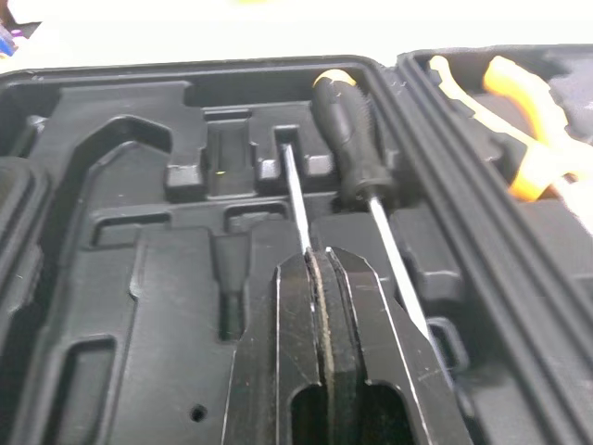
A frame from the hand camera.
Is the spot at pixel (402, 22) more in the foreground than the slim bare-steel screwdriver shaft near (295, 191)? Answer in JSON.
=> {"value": false}
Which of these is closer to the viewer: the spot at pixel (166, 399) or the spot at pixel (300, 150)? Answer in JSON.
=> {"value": "spot at pixel (166, 399)"}
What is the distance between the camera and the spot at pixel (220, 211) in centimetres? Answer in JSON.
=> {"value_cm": 14.3}
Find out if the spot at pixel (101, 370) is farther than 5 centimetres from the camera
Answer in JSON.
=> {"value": true}
